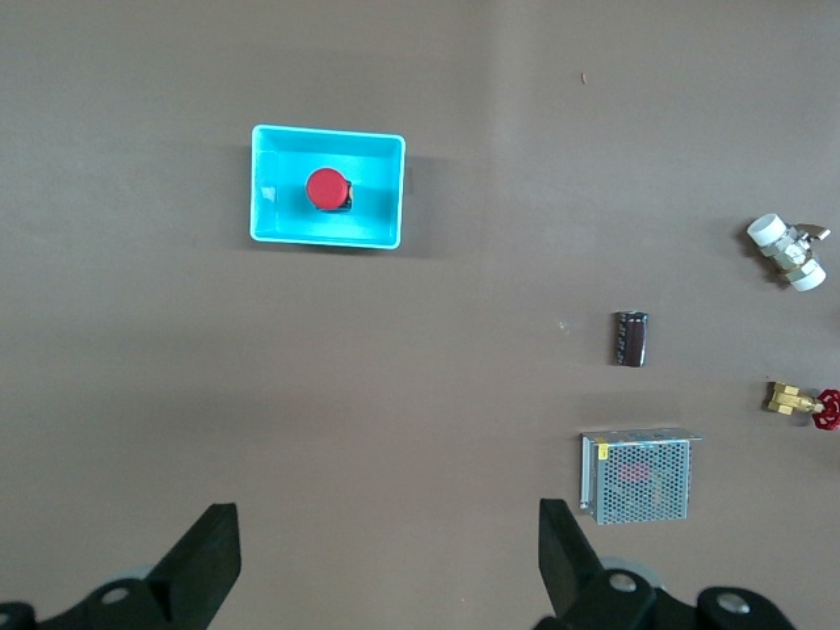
Q: the red button, width
A: 4.3 cm
Q: Depth to the red button, please.
A: 47.7 cm
Q: Need depth of the cyan box from the camera.
A: 50.8 cm
Q: Say how far the cyan box @ (261, 211) is from the red button @ (326, 189).
A: 7.8 cm
